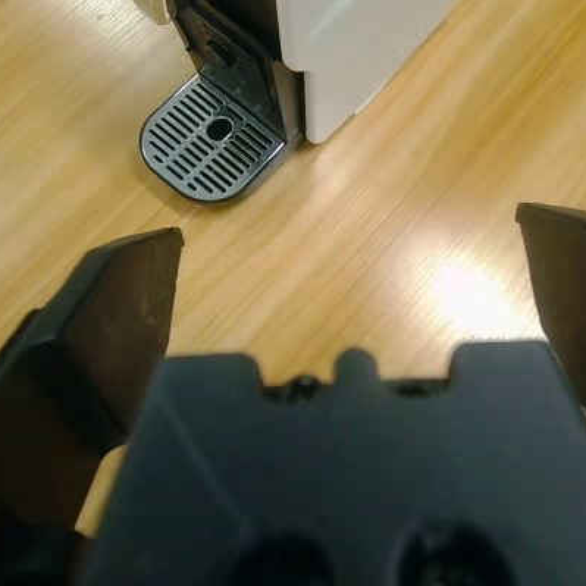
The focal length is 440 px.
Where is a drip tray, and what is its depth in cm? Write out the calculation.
Position in the image: (207, 146)
Edge pixels: (161, 106), (250, 183)
Span in the image = sqrt((250 - 161)^2 + (183 - 106)^2) = 118 px
Real span: about 8.4 cm
Distance from the camera = focal length * real span / span in the image = 440 * 8.4 / 118 = 31.3 cm
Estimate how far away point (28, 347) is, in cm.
7.2
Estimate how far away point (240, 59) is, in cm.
23.9
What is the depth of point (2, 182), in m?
0.311
